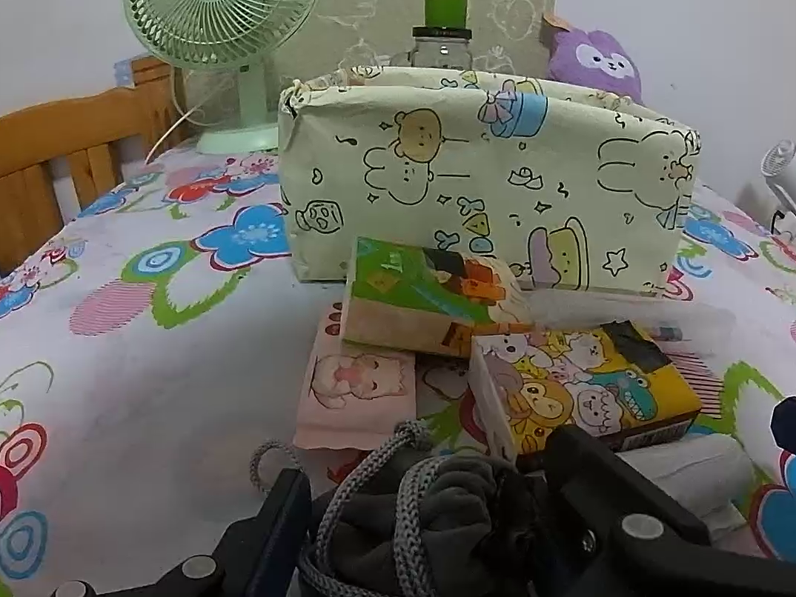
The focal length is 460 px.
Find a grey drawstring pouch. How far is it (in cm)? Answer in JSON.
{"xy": [427, 535], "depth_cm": 7.9}
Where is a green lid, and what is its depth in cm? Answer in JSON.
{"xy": [446, 12], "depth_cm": 41.7}
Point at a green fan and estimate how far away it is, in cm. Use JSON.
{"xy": [223, 17], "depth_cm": 33.0}
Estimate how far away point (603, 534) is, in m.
0.067
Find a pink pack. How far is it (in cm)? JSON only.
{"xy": [360, 395], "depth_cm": 15.6}
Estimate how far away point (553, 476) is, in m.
0.099
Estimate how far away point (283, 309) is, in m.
0.213
